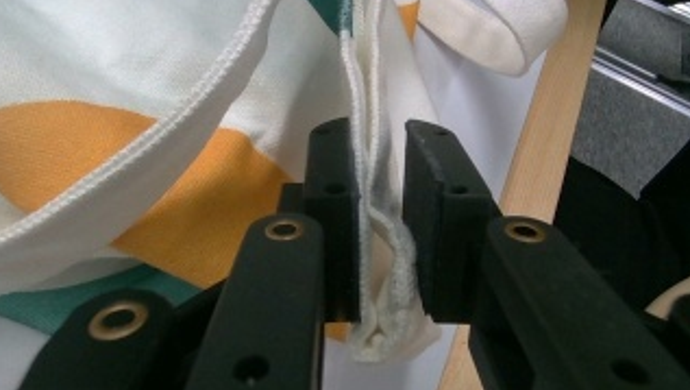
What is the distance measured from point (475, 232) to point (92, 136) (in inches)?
3.19

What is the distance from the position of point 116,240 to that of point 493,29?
0.637 ft

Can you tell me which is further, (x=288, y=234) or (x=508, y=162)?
(x=508, y=162)

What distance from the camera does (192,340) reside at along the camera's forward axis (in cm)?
6.8

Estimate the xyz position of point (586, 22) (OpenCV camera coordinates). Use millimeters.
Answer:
(153, -109, 292)

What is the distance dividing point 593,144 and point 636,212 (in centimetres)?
86.7

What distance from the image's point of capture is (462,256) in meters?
0.09

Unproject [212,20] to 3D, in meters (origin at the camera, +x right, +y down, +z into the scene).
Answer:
(-0.042, -0.055, 0.146)

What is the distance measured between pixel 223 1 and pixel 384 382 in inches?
5.45

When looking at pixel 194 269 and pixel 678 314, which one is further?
pixel 194 269

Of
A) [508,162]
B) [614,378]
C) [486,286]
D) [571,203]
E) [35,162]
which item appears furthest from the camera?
[571,203]

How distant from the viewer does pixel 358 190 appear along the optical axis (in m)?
0.09

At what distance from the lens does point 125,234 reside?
0.314 ft

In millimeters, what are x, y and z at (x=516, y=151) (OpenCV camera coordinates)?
(85, -22, 233)

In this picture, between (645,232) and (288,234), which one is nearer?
(288,234)

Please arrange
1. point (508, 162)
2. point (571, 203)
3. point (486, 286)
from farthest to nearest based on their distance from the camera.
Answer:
point (571, 203)
point (508, 162)
point (486, 286)

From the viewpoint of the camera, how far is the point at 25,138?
4.17 inches

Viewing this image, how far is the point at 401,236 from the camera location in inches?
3.92

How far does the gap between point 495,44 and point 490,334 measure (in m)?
0.18

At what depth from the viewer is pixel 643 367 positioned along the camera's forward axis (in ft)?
0.17

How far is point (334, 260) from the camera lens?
0.09 m

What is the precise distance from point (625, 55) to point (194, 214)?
5.060 feet

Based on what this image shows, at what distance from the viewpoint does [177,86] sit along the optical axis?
128mm
